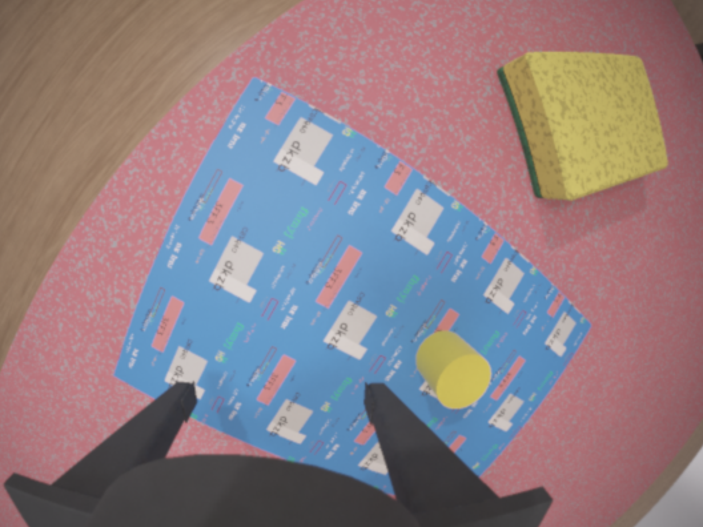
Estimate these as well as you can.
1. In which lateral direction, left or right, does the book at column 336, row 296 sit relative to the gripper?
right
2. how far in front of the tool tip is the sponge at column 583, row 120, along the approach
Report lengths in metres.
0.014
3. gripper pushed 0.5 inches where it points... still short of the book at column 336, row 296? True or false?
True.
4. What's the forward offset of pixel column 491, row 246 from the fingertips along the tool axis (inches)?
1.0
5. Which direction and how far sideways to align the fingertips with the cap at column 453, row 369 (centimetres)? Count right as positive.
+6.9
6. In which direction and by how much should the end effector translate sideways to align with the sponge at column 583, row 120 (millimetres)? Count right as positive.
+147
